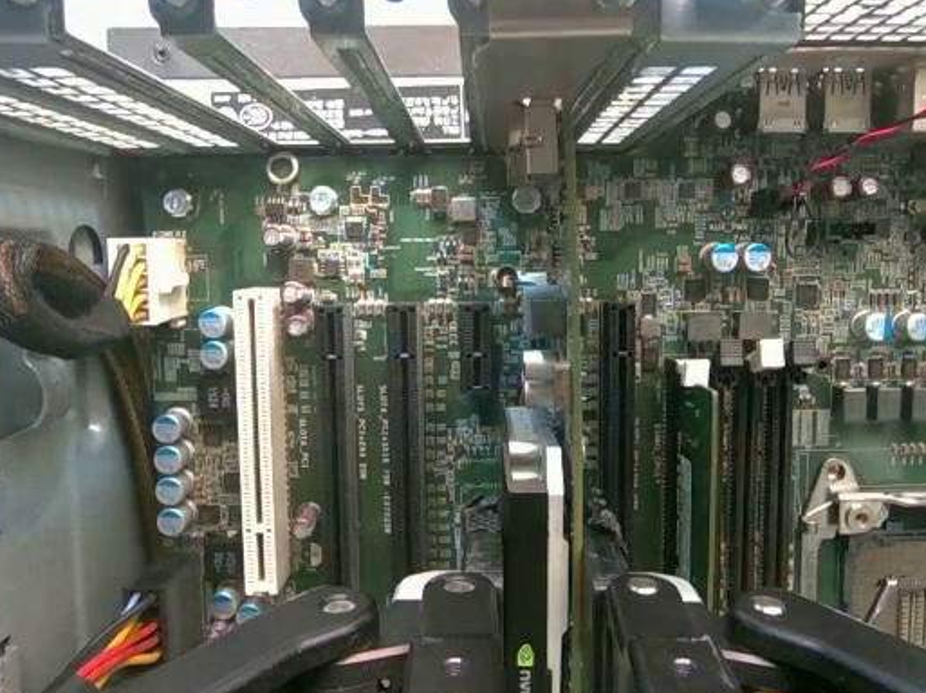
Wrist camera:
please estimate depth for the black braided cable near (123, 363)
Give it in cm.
19.7 cm.
